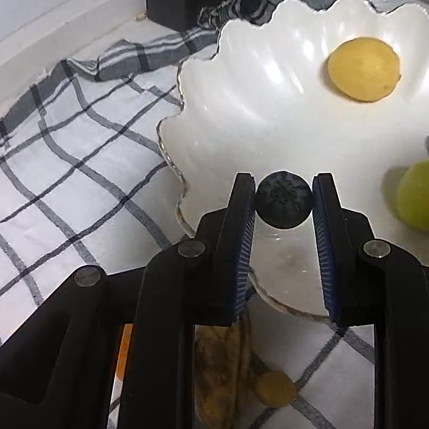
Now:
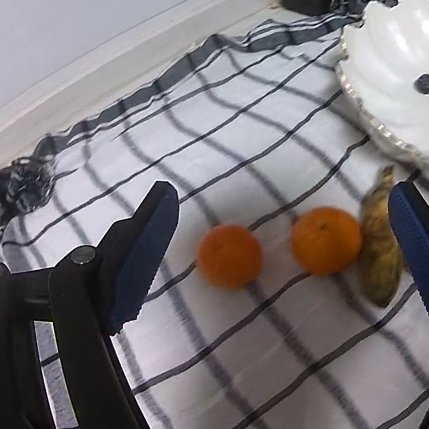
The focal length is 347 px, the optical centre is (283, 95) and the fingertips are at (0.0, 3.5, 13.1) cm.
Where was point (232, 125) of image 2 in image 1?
[66, 184]
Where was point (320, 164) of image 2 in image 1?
[155, 244]
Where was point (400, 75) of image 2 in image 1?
[268, 116]
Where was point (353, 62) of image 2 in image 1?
[194, 107]
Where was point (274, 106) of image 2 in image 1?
[113, 159]
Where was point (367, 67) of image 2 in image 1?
[218, 110]
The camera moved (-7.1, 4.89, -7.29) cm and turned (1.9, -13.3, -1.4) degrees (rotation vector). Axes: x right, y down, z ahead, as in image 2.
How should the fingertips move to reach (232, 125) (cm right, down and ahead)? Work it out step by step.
Match in image 1: (66, 184)
Lens distortion: too large to triangulate
Depth by eye ≈ 34.6 cm
Right of the camera = (x - centre x) × depth / focal length = (232 - 283) × 34.6 / 347 = -5.1 cm
Down from the camera = (y - centre y) × depth / focal length = (125 - 95) × 34.6 / 347 = 3.0 cm
Offset = (right, down, depth) - fingertips = (-5.1, 3.0, 34.6) - (0.0, 3.5, 13.1) = (-5.1, -0.5, 21.5) cm
Would closing now pinch that exact spot? no
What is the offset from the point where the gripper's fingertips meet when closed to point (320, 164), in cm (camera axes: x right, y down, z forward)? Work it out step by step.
Match in image 1: (155, 244)
Lens distortion: too large to triangulate
Depth by eye ≈ 29.4 cm
Right of the camera ≈ 3.2 cm
Down from the camera ≈ 6.0 cm
Offset = (right, down, depth) - fingertips = (3.2, 6.0, 29.4) - (0.0, 3.5, 13.1) = (3.2, 2.5, 16.3) cm
Would closing now pinch that exact spot? no
